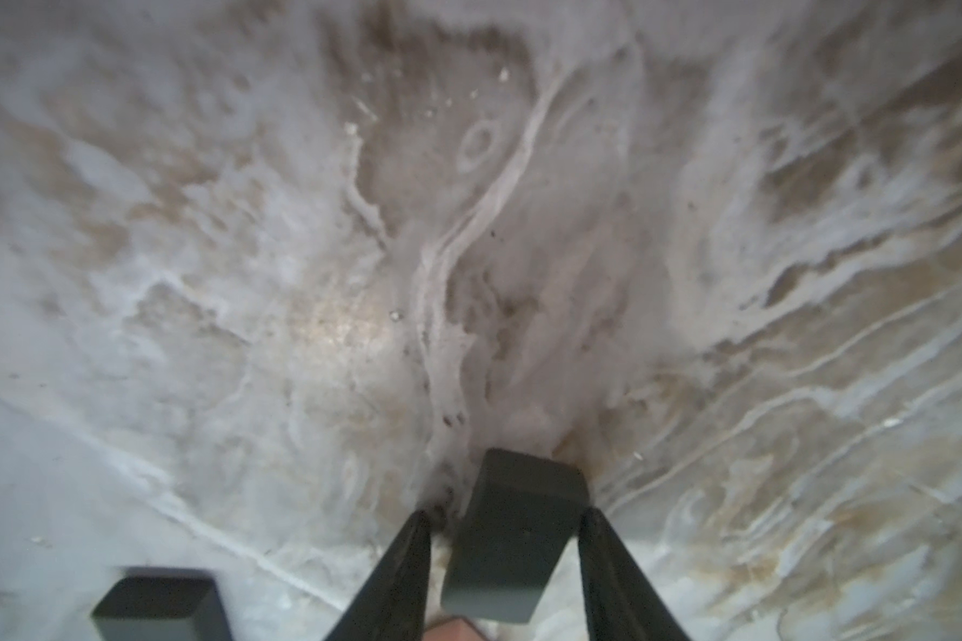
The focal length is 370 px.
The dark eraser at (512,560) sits 0.9 centimeters from the gripper's fingertips.
